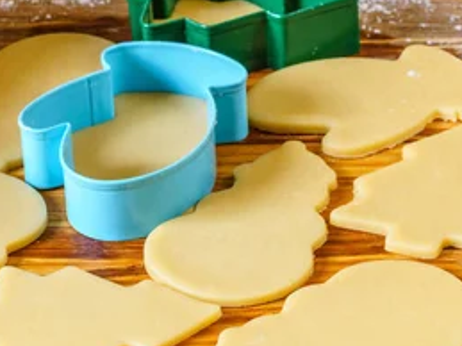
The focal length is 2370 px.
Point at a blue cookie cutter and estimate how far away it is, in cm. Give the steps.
Pixel: (99, 107)
Edges: (38, 188), (241, 66)
Apparent size = √((241 − 38)² + (188 − 66)²) = 237 px
Real size ≈ 8.5 cm
Depth = focal length × real size ÷ apparent size = 2370 × 8.5 ÷ 237 = 85.0 cm
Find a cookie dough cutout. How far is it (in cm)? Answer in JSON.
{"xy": [350, 329], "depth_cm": 78.1}
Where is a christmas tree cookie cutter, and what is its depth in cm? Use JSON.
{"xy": [255, 34], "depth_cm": 90.6}
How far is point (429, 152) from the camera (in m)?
0.86
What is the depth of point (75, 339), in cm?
78.2
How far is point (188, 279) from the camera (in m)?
0.80
